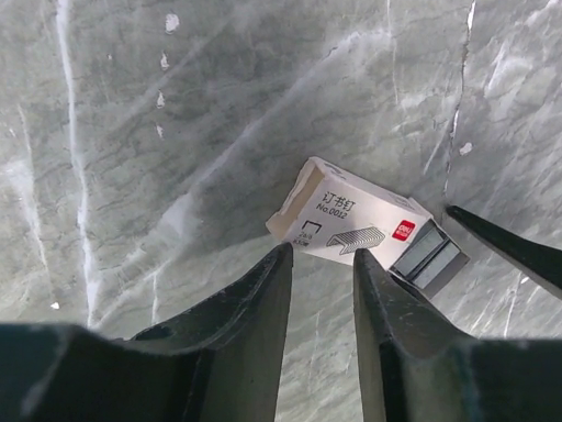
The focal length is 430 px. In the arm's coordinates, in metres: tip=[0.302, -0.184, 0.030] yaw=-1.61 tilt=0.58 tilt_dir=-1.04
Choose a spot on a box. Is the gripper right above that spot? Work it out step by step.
Box: at (334, 214)
Spot straight below the gripper: (313, 243)
Gap right in the picture ≈ 0.009 m
Gap up in the picture ≈ 0.011 m
Picture right, in the arm's axes = (cos(yaw), sin(yaw)) = (cos(-1.61), sin(-1.61)) = (-0.039, -0.999)
Picture up, in the arm's axes = (-sin(yaw), cos(yaw)) = (0.999, -0.039)
Move = gap right × picture right + gap up × picture up = 0.009 × (-0.039, -0.999) + 0.011 × (0.999, -0.039) = (0.011, -0.009) m
New position = tip + move = (0.302, -0.184) + (0.011, -0.009) = (0.313, -0.193) m
Distance to move = √(0.011² + (-0.009)²) = 0.014 m
Lined up (within 0.02 m)? 0.014 < 0.02, so yes
